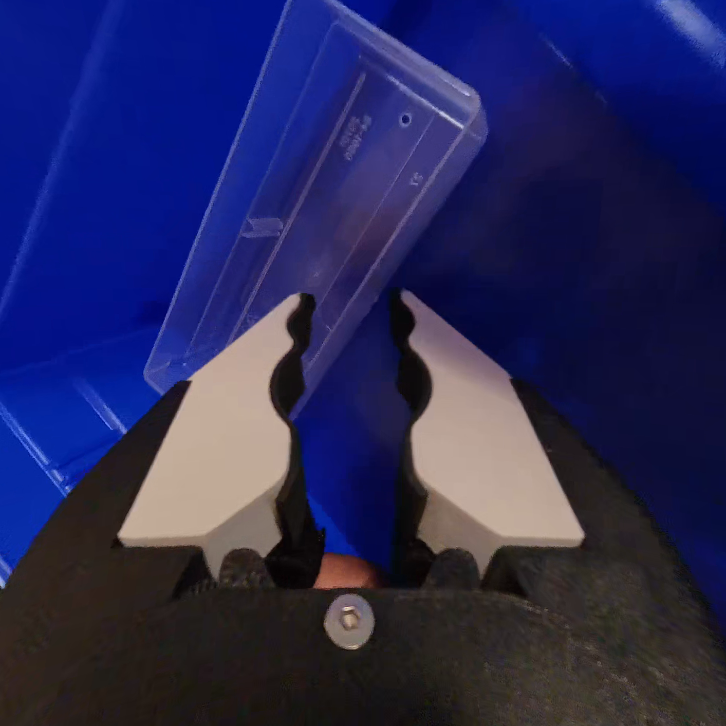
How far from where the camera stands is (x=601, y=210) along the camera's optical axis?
0.403ft

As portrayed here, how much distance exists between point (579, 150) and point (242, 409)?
0.391ft

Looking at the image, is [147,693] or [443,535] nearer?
[147,693]

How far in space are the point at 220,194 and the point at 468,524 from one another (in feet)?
0.379

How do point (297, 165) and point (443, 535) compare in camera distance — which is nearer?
point (443, 535)

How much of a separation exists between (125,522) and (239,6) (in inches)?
4.48

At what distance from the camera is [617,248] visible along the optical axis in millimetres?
124

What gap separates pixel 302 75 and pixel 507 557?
13.0cm

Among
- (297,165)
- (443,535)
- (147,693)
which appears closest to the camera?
(147,693)

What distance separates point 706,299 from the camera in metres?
0.120

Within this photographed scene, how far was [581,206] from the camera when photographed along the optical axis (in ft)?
0.409

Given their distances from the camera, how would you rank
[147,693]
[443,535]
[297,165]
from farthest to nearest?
[297,165]
[443,535]
[147,693]

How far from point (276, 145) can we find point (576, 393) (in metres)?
0.129

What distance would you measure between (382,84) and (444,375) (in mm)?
101

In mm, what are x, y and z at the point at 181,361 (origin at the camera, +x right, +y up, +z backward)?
(-77, 1, -171)

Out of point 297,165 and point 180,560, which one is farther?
point 297,165

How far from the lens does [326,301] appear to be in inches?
6.60

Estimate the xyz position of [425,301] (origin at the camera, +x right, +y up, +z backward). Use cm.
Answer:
(2.2, 2.3, -15.1)

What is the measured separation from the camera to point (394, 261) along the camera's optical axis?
13.6 centimetres

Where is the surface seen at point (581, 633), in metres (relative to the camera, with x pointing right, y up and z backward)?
(0.026, -0.032, -0.052)

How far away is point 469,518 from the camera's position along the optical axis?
0.223 feet

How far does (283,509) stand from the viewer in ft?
0.238

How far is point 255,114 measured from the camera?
0.114 meters
